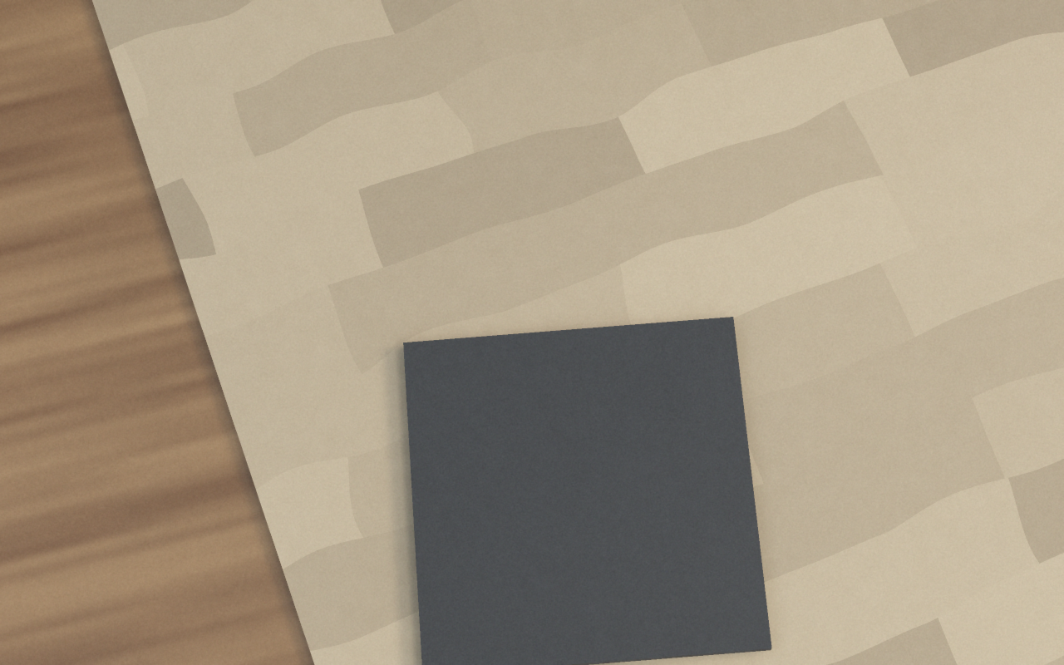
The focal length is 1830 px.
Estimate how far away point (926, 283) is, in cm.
34.4
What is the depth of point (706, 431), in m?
0.334
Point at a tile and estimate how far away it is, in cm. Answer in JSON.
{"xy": [583, 496], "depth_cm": 33.0}
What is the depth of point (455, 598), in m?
0.325
